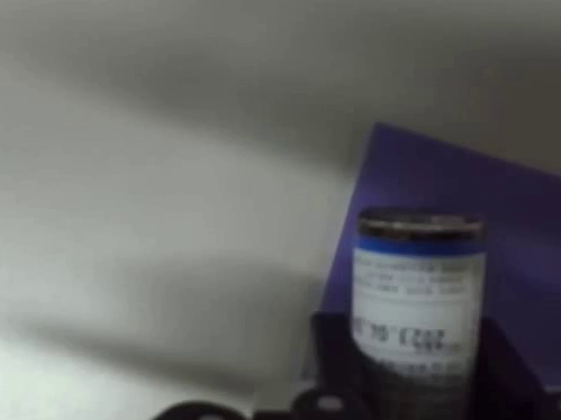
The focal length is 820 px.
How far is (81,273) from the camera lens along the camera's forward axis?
0.716 feet

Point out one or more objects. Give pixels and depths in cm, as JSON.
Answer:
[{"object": "bottle", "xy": [417, 302], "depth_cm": 14.5}]

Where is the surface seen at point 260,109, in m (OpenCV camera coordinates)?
(-0.006, -0.027, 0.227)

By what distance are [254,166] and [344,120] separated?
0.028 m

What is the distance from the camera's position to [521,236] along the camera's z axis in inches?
9.21

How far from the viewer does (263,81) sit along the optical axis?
22.7cm

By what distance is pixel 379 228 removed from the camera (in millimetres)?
149

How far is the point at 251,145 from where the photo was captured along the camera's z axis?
22.6cm

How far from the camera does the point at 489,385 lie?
5.89 inches

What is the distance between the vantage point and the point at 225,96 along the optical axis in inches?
8.88

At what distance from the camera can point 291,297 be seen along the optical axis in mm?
225

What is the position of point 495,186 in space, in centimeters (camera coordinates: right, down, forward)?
(6.0, -0.6, 23.4)

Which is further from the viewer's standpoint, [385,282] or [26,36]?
[26,36]

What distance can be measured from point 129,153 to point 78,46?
31 millimetres

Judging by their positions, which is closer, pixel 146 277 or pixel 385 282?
pixel 385 282

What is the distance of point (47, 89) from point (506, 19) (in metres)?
0.127

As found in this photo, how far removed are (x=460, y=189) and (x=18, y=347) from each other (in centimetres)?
12.8
